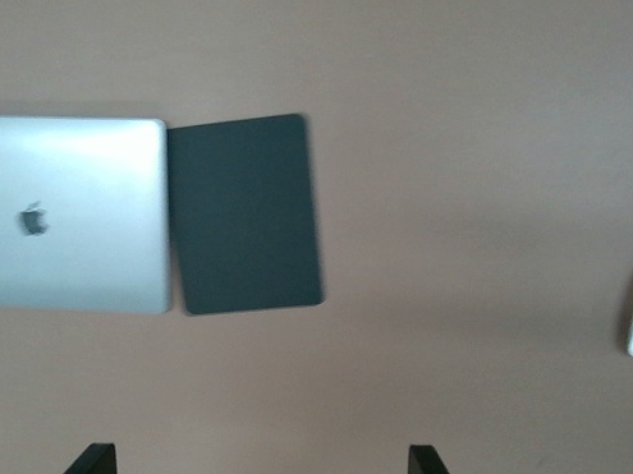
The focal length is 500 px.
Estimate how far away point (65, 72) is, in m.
0.515
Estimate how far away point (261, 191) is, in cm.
53.1
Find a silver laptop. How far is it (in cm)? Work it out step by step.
Pixel: (28, 211)
Endpoints: (27, 307), (32, 118)
Apparent span = √((32 − 27)² + (307 − 118)²) = 189 px
Physical span ≈ 21.1 cm
Depth = focal length × physical span ÷ apparent span = 500 × 21.1 ÷ 189 = 55.8 cm
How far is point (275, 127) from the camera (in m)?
0.516
